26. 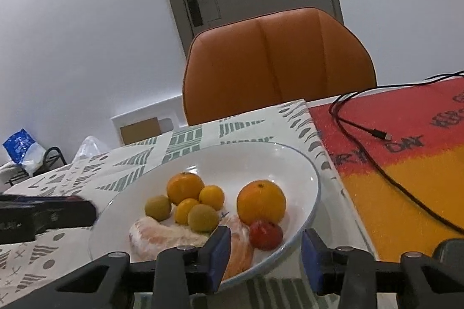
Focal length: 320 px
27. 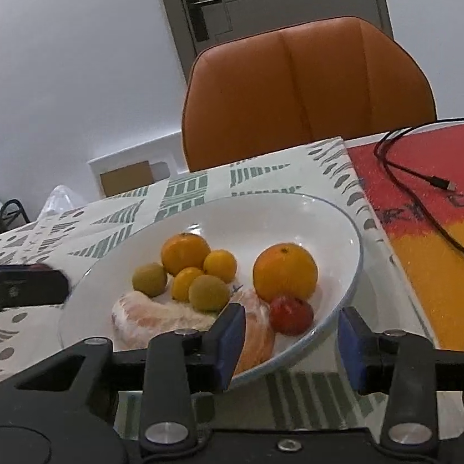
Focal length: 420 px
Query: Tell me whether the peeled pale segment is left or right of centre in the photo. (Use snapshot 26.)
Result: left
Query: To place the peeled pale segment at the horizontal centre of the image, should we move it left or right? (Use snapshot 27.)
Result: right
